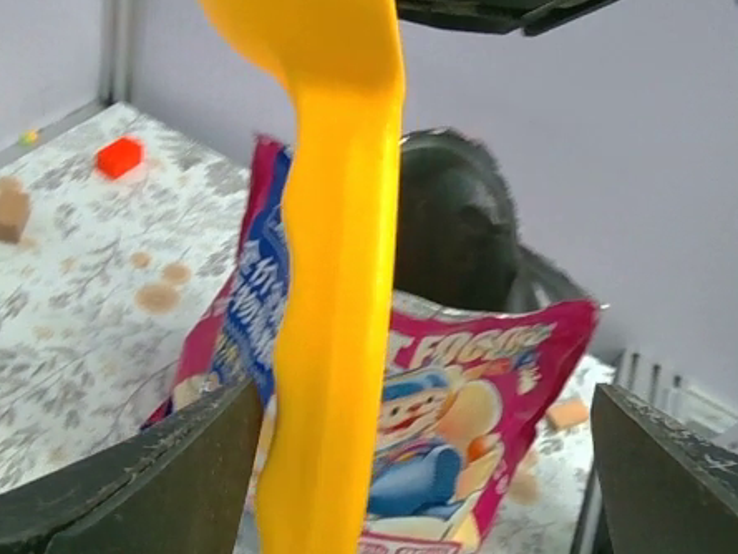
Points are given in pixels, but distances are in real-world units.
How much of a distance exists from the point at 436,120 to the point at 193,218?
29.7 cm

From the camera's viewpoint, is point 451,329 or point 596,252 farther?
point 596,252

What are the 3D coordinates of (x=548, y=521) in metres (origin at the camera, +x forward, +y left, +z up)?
(0.662, -0.173, -0.235)

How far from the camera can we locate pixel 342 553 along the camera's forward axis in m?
0.137

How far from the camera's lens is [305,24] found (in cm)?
14.0

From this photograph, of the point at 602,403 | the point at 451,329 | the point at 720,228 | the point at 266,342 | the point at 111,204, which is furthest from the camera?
the point at 111,204

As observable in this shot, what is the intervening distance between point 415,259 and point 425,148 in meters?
0.077

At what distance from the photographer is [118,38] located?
0.908 metres

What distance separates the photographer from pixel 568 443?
0.738 meters

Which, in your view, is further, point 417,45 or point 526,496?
point 417,45

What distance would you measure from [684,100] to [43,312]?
64.8 centimetres

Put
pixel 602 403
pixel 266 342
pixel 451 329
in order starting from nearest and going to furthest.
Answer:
pixel 602 403
pixel 451 329
pixel 266 342

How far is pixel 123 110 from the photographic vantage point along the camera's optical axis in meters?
0.932

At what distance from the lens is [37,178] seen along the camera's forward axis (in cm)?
80.4

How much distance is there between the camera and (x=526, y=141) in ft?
2.579

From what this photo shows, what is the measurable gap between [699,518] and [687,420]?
0.810 metres

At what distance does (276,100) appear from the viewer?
0.891m

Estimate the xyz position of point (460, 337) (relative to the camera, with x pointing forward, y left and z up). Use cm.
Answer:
(40.0, -5.2, -3.4)

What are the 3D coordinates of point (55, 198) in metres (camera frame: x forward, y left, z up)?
(0.790, 0.329, 0.082)

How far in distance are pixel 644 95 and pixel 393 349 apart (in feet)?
1.549

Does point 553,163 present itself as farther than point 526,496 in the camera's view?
Yes

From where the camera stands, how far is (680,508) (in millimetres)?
93

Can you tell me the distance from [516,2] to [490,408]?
0.308 m
